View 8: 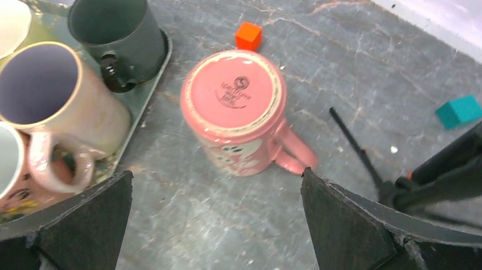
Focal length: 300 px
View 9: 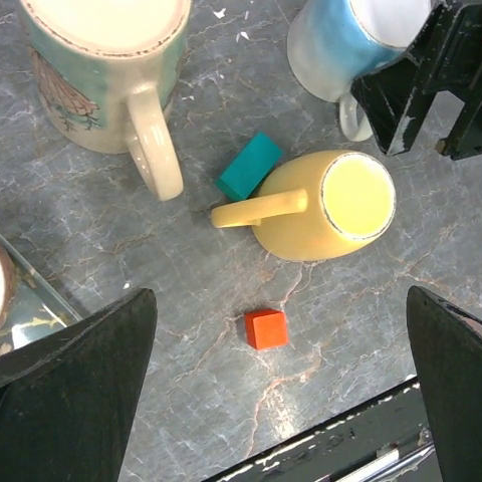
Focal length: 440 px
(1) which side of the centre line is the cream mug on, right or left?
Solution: right
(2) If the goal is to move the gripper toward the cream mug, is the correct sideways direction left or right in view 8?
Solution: left
